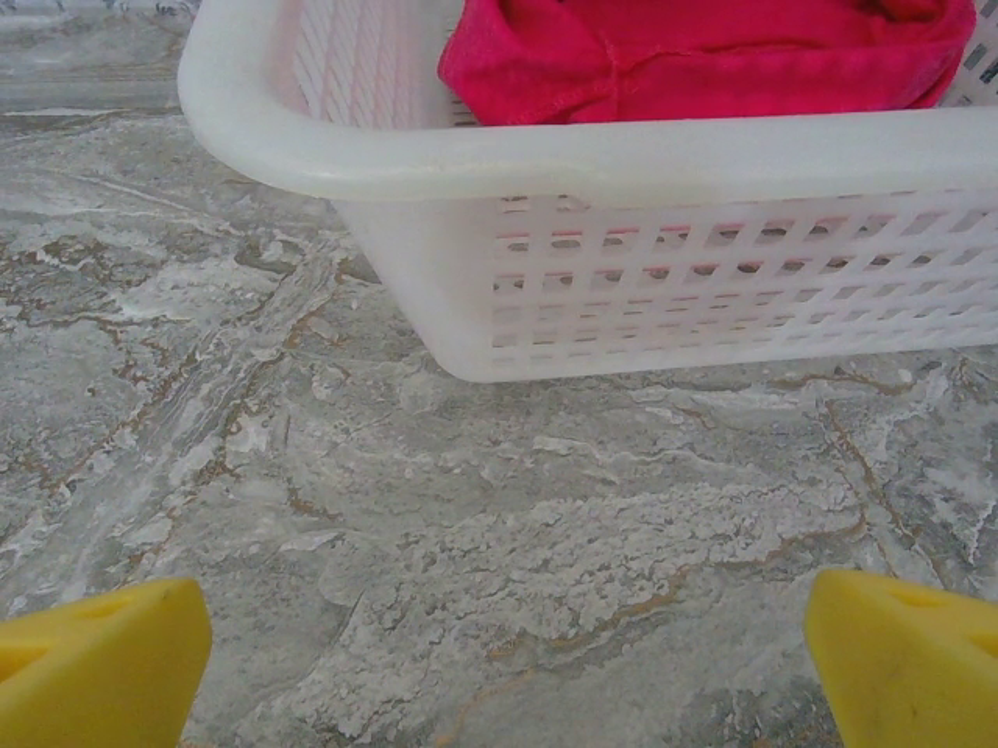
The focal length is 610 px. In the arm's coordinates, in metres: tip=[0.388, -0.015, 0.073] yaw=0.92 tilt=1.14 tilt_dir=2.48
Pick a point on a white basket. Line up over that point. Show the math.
White basket: pixel (624, 156)
Spot straight below the gripper: (506, 694)
Offset right in the image ≈ 0.017 m
Offset up in the image ≈ 0.043 m
Image right, in the arm's axes = (cos(yaw), sin(yaw)) = (cos(0.92), sin(0.92)) = (0.606, 0.796)
Image up, in the arm's axes = (-sin(yaw), cos(yaw)) = (-0.796, 0.606)
Move = offset right · image right + offset up · image up = 0.017 · (0.606, 0.796) + 0.043 · (-0.796, 0.606) = (-0.024, 0.040) m
Target = tip + move = (0.388, -0.015) + (-0.024, 0.040) = (0.364, 0.025) m
Distance to move = √((-0.024)² + 0.040²) = 0.047 m
Lined up to begin with (within 0.02 m)? 0.047 ≥ 0.02, so no
